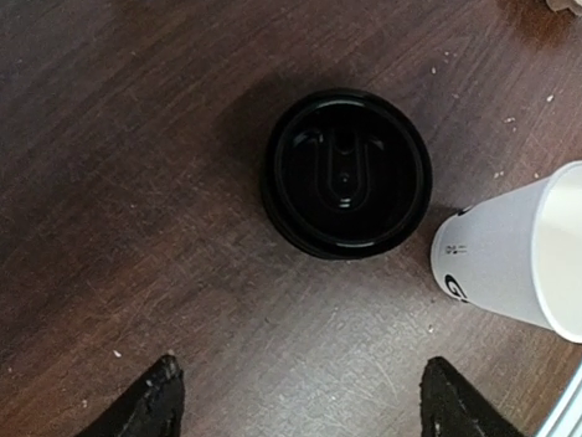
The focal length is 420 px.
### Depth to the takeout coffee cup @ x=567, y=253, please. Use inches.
About 7.7 inches

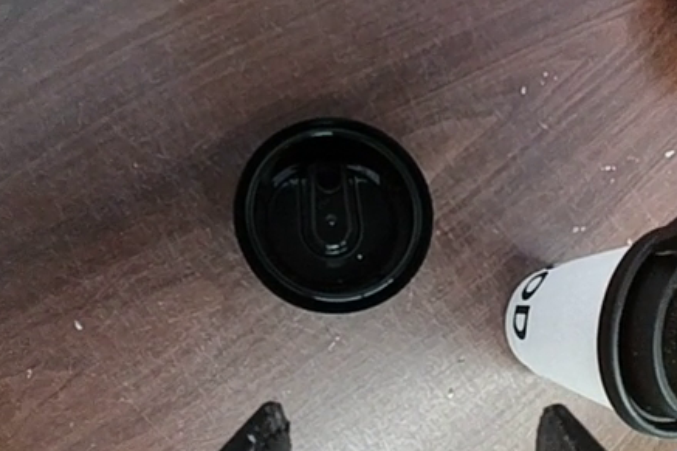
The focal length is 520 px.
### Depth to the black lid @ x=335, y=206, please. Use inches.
About 9.6 inches

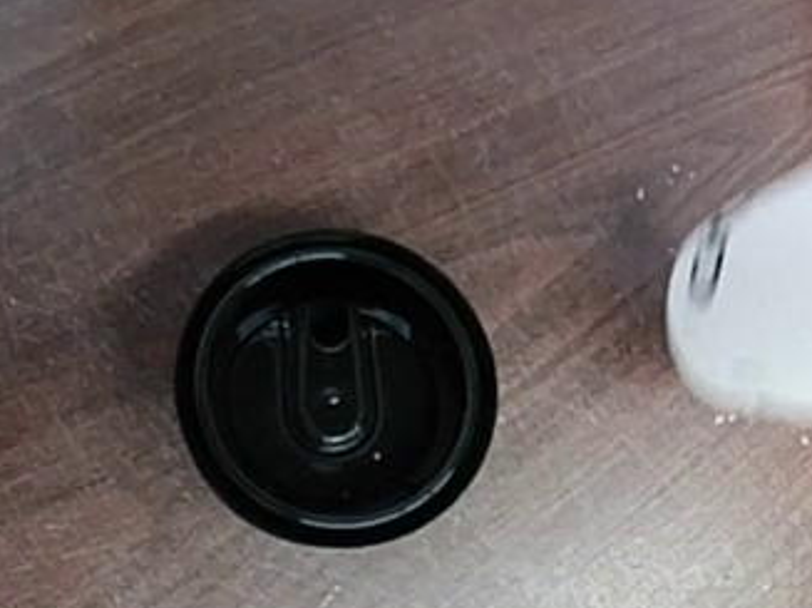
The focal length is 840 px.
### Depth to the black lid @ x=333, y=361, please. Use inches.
About 9.5 inches

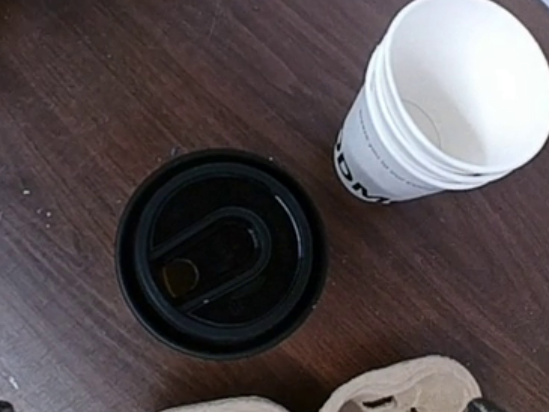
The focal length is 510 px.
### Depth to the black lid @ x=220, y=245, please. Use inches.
About 7.9 inches

